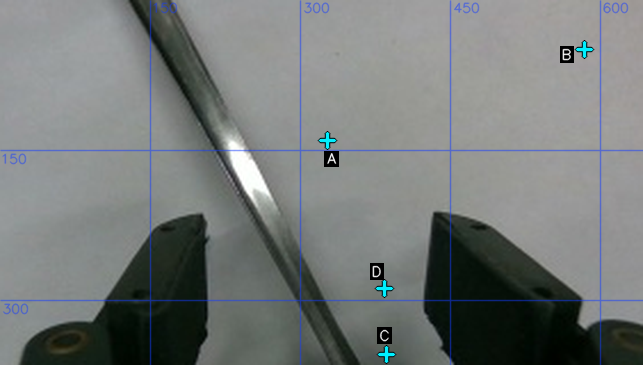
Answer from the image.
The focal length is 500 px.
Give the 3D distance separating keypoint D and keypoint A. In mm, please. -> They're about 39 millimeters apart.
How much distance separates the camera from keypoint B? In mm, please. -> About 136 millimeters.
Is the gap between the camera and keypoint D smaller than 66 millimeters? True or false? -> False
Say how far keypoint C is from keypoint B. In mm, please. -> About 93 millimeters, straight-line.
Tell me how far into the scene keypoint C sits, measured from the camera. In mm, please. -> Estimated at 118 millimeters.
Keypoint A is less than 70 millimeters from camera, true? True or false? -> False
